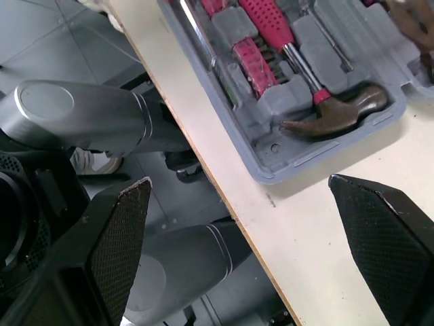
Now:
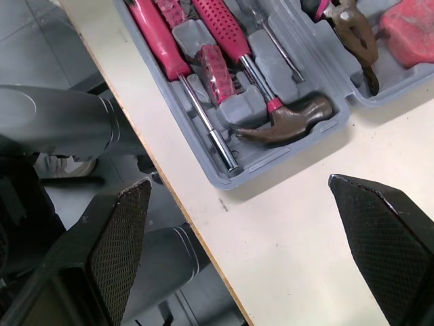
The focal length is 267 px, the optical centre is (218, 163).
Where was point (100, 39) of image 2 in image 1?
[138, 31]
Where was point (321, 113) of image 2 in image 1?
[374, 104]
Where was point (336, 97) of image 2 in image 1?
[390, 86]
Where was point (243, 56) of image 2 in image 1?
[286, 44]
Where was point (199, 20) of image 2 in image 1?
[239, 8]
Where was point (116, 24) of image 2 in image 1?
[154, 16]
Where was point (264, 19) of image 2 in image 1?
[310, 4]
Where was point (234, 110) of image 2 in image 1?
[277, 101]
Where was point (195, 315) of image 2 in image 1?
[218, 315]
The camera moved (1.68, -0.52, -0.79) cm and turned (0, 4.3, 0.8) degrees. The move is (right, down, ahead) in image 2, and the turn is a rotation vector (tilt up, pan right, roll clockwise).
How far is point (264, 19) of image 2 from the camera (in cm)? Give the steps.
In image 1: (310, 4)
Lens distortion: small
Without the rotation = (310, 4) rotated by (0, -4.3, -0.8) degrees = (286, 6)
Shift in x = 286 - 264 = 22 px
Pixels from centre = 286 - 218 = 68 px
Depth = (focal length · move right - pixels from centre · move ahead) / shift = (267 · 1.68 - 68 · (-0.79)) / 22 = (448.56 - (-53.72)) / 22 = 502.28 / 22 = 22.8 cm
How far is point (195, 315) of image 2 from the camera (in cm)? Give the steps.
In image 1: (218, 315)
Lens distortion: small
Without the rotation = (218, 315) rotated by (0, -4.3, -0.8) degrees = (200, 316)
Shift in x = 200 - 195 = 5 px, too small to triangulate
Depth ≈ 86.1 cm
